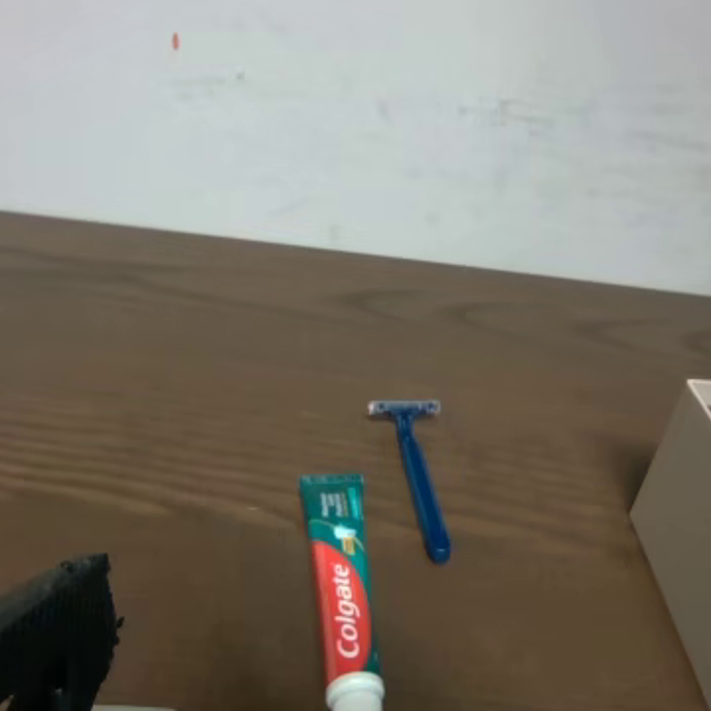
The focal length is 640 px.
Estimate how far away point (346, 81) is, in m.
0.537
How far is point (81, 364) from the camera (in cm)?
41.4
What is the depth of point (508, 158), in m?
0.568
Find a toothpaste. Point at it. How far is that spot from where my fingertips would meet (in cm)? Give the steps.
Where the fingertips would meet: at (401, 584), depth ≈ 9.5 cm
Toothpaste: at (330, 492), depth ≈ 32.6 cm
Forward = object depth - fingertip depth = 32.6 - 9.5 = 23.1 cm
Right of the fingertips ≈ -3.8 cm
Down from the fingertips ≈ 3.5 cm
Total distance = √(forward² + right² + down²) = √(23.1² + (-3.8)² + 3.5²) = 23.7 cm
